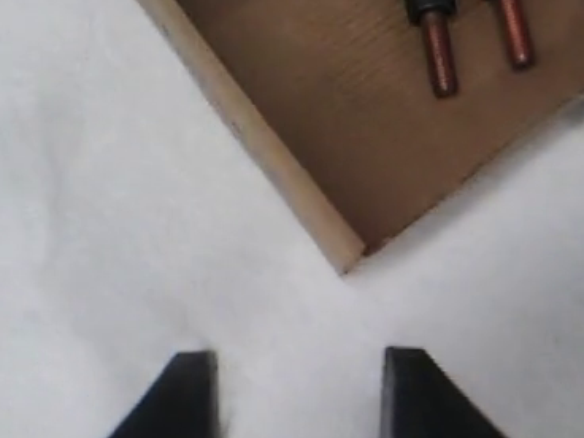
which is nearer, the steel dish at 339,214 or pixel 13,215 There isn't a steel dish in this view.
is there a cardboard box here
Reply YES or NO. YES.
